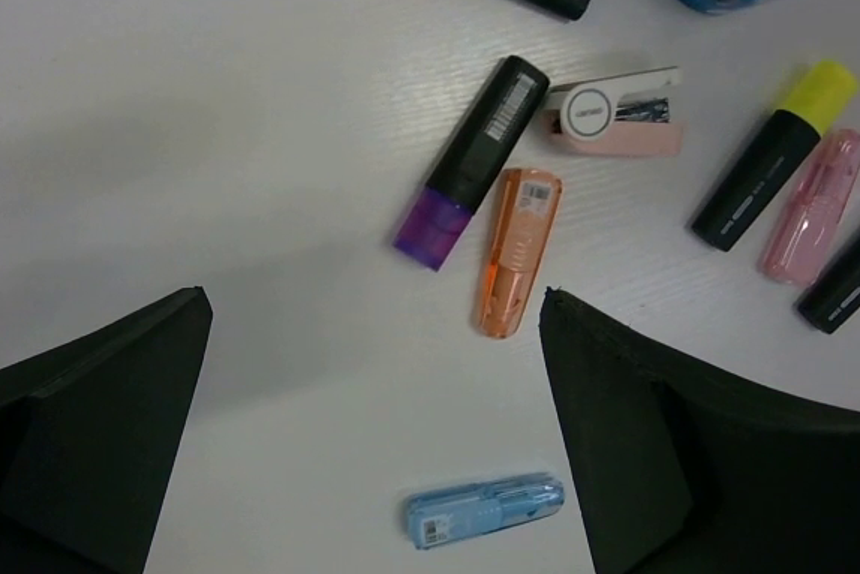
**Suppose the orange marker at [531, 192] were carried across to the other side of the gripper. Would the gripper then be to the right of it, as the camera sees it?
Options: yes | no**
yes

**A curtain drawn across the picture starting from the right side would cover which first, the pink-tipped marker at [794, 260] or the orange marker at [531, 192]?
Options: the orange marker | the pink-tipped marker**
the pink-tipped marker

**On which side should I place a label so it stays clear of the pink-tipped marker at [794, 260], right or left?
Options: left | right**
left

